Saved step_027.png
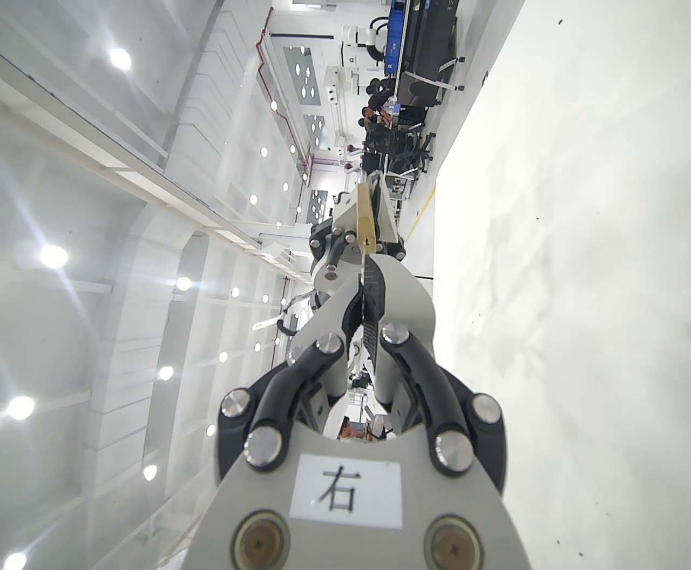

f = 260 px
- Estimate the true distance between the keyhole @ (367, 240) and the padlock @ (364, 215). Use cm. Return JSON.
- {"estimate_cm": 1.7}
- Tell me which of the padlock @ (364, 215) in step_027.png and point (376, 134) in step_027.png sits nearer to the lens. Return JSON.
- {"estimate": "padlock @ (364, 215) in step_027.png"}
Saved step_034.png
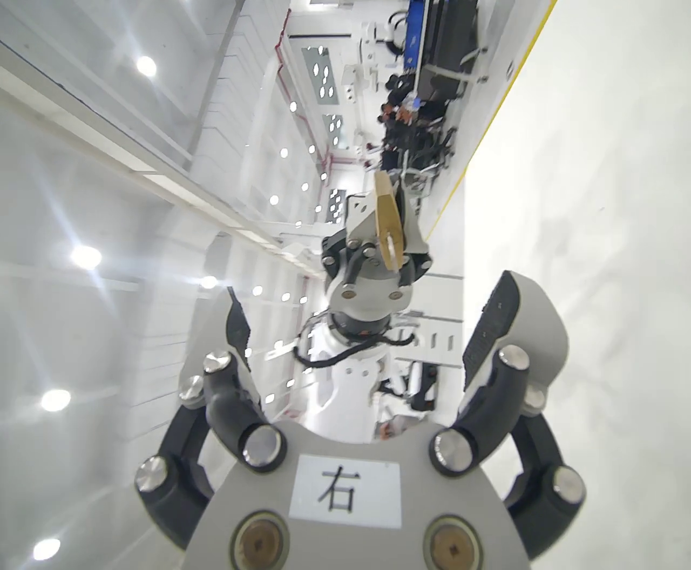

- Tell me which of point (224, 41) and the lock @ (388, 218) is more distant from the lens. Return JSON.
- {"estimate": "point (224, 41)"}
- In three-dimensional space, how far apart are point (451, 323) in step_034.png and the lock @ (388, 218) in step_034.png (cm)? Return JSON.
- {"estimate_cm": 236.4}
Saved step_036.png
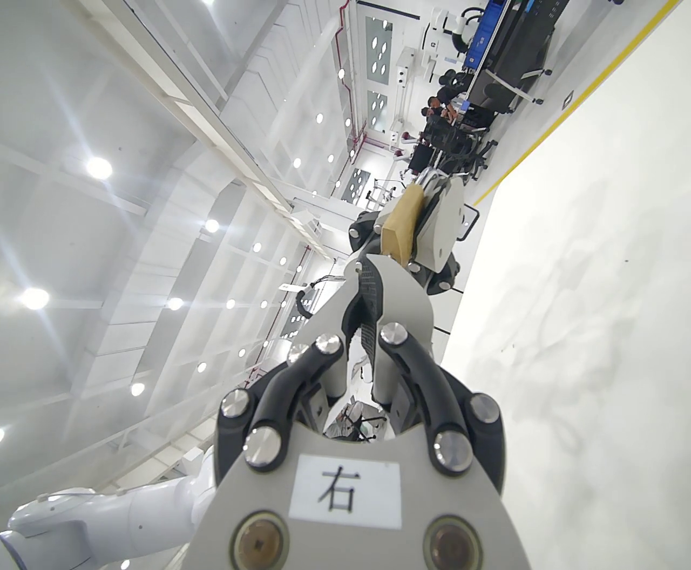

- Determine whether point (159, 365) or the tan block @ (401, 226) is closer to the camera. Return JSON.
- {"estimate": "tan block @ (401, 226)"}
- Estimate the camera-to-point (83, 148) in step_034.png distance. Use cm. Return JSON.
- {"estimate_cm": 244.3}
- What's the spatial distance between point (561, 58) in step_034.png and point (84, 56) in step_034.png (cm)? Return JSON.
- {"estimate_cm": 401.8}
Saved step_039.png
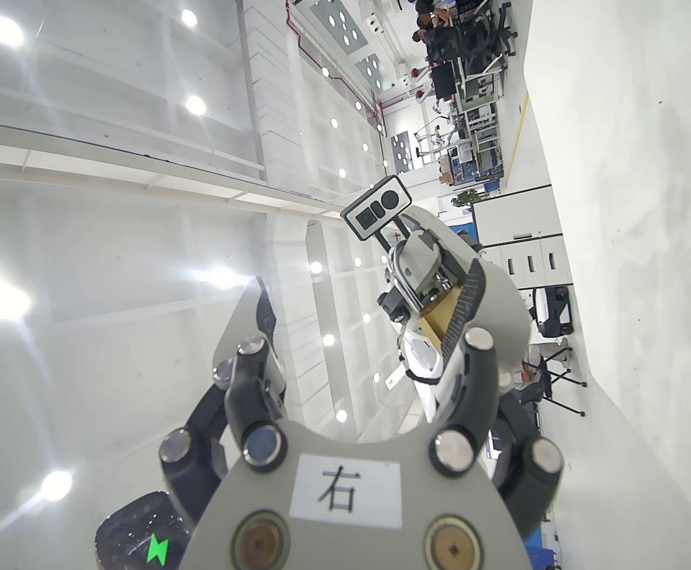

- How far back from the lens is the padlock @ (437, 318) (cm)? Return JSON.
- {"estimate_cm": 19.7}
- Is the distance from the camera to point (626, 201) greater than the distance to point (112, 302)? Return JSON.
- {"estimate": false}
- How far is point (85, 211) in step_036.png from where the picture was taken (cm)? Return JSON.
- {"estimate_cm": 254.8}
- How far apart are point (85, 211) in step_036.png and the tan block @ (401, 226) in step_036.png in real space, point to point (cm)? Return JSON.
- {"estimate_cm": 367.9}
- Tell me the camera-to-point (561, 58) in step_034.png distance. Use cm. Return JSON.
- {"estimate_cm": 24.6}
